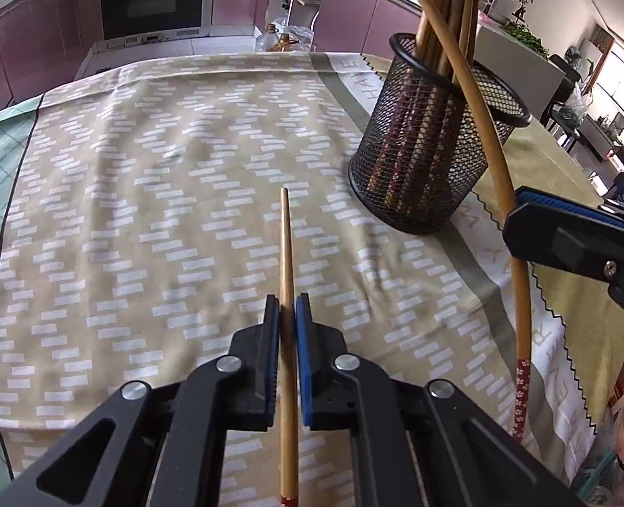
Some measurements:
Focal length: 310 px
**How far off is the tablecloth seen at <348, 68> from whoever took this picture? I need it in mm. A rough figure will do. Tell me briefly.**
286 mm from the camera.

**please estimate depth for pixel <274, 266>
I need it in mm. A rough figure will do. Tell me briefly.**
About 154 mm.

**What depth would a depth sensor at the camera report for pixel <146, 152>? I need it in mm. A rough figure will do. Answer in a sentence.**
The depth is 174 mm.

